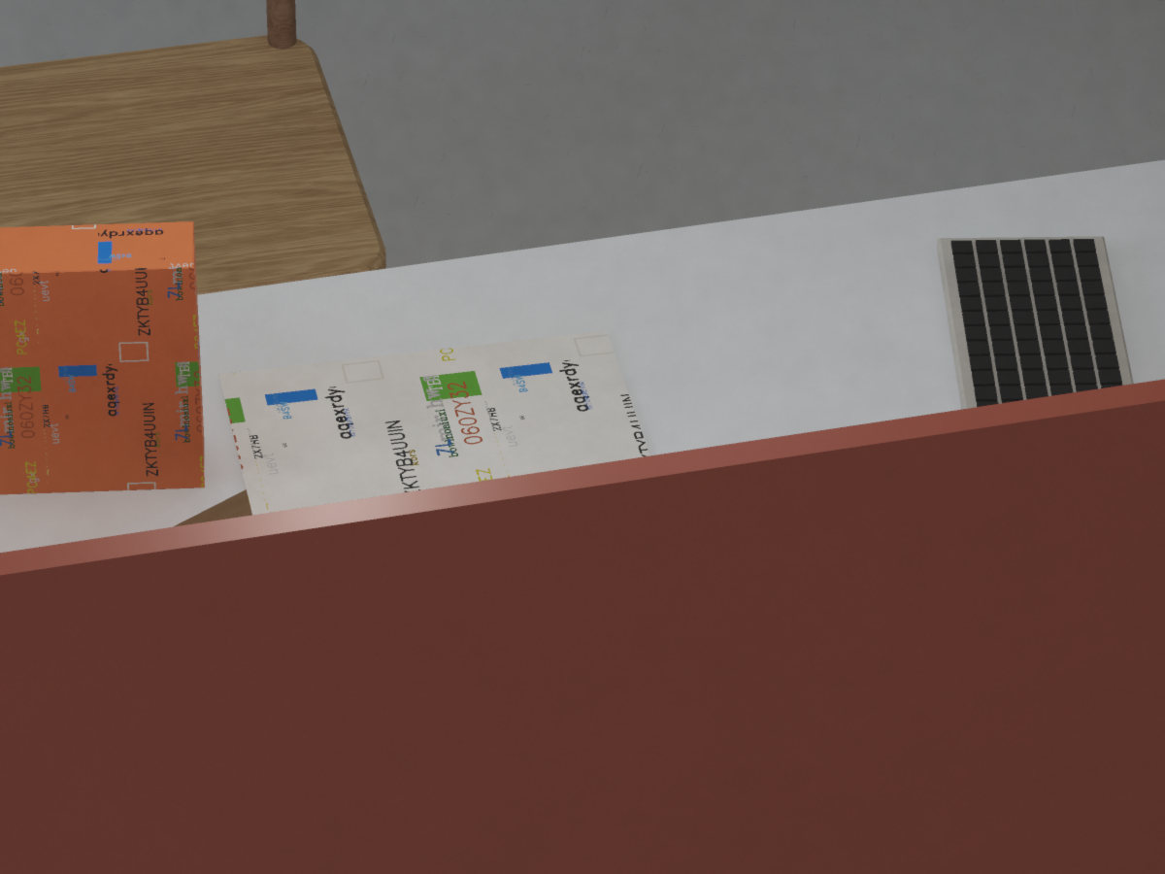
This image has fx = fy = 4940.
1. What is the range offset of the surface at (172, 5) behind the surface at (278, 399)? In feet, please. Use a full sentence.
With the surface at (278, 399) set to zero depth, the surface at (172, 5) sits at 6.7 ft.
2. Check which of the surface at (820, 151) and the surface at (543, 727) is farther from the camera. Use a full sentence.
Comparing the surface at (820, 151) with the surface at (543, 727), the object at greater depth is the surface at (820, 151).
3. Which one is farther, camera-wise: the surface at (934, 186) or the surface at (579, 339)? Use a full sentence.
Comparing how far the surface at (934, 186) and the surface at (579, 339) are from the camera, the farther is the surface at (934, 186).
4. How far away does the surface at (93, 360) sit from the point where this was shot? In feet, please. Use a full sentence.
The distance from the camera to the surface at (93, 360) is 11.6 ft.
